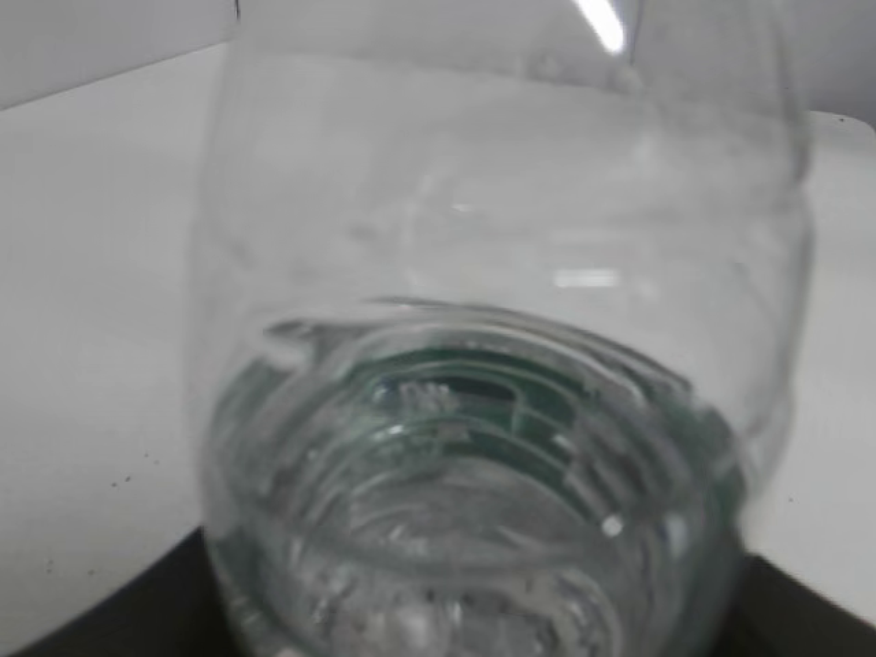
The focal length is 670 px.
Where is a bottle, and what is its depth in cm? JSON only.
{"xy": [503, 238], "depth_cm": 32.7}
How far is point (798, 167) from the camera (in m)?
0.425
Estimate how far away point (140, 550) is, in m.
0.169
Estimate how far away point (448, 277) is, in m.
0.295
